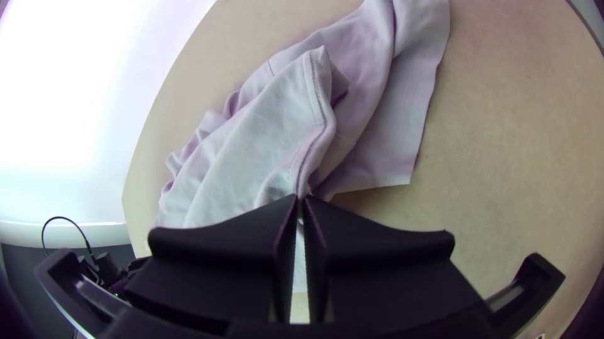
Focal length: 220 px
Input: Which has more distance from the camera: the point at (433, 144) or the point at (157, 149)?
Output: the point at (157, 149)
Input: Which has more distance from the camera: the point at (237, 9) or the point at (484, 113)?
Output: the point at (237, 9)
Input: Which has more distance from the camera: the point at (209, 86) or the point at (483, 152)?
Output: the point at (209, 86)
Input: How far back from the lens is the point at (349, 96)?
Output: about 14.6 centimeters
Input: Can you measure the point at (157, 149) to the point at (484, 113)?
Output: about 51.1 centimeters
